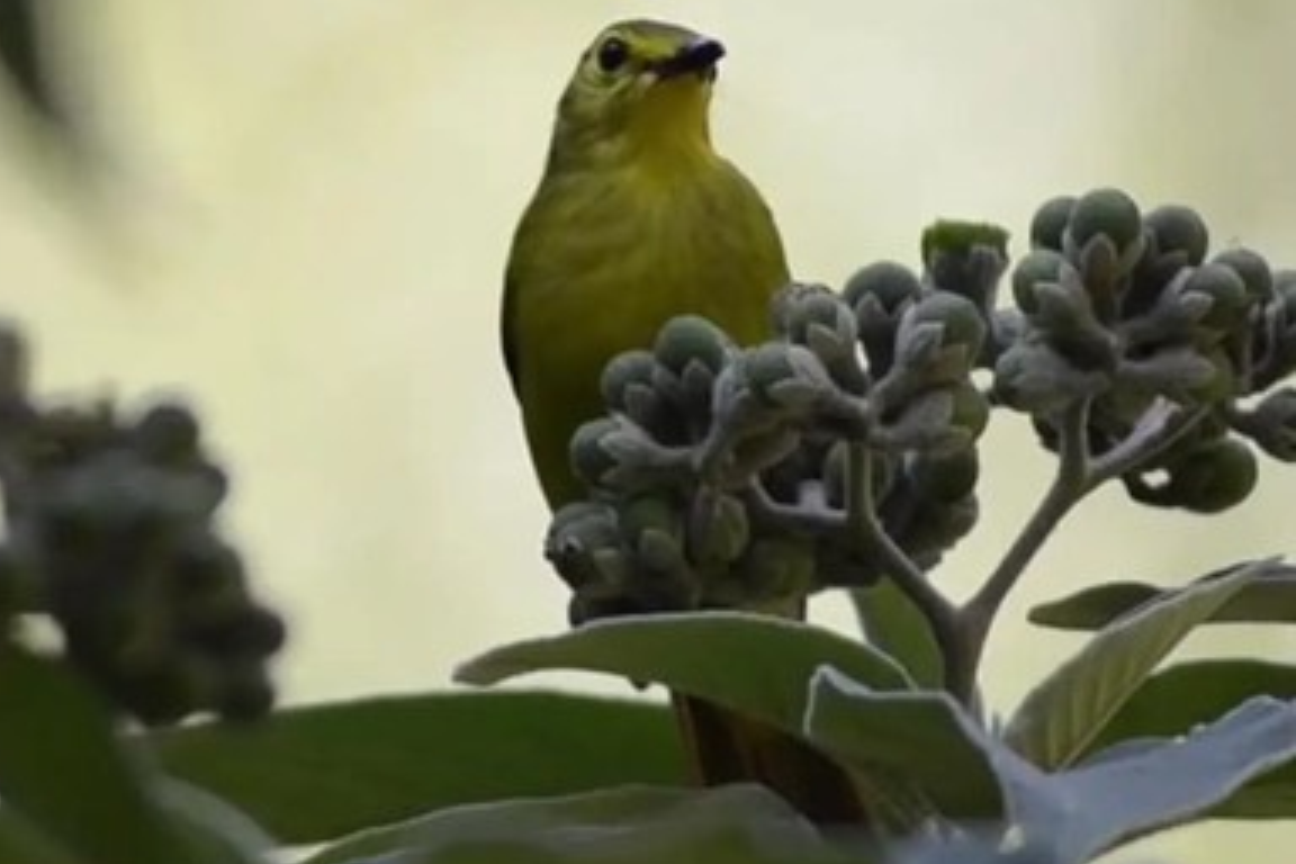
**Question:** How far is the branching stem at <889, 548> away from the green leaf at <318, 788>? [feet] Use a full sentence.
**Answer:** A straight line from the branching stem at <889, 548> to the green leaf at <318, 788> would be 0.5 ft long.

**Question:** Give me the range from the camera to the branching stem at <889, 548>. [feet] Use a full sentence.
**Answer:** The photo places the branching stem at <889, 548> at a depth of 4.2 ft.

**Question:** Check the length of the thin twig at <1027, 541>. [feet] Use a full sentence.
**Answer:** The estimated length of the thin twig at <1027, 541> is 0.2 ft.

**Question:** Tell me the distance between the camera and the thin twig at <1027, 541>. [feet] Use a full sentence.
**Answer:** The range from the camera to the thin twig at <1027, 541> is 4.2 ft.

